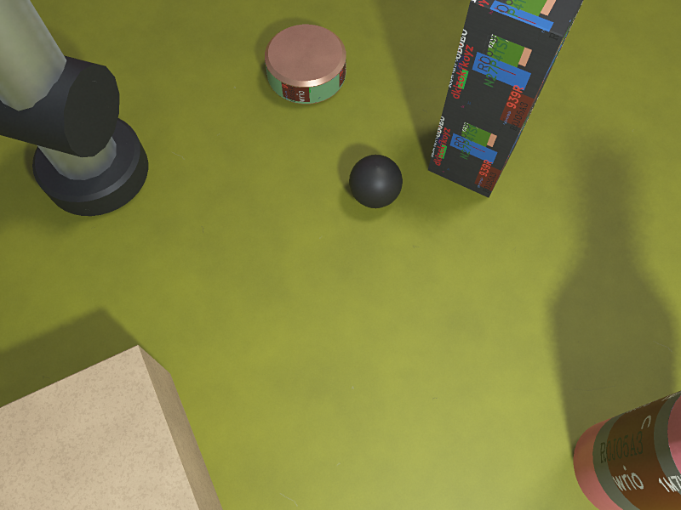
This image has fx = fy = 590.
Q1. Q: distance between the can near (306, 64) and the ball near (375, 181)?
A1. 16.3 cm

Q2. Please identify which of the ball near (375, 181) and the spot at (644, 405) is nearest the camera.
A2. the spot at (644, 405)

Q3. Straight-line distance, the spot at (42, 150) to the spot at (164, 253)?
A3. 13.6 cm

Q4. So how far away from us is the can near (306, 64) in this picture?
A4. 60.2 cm

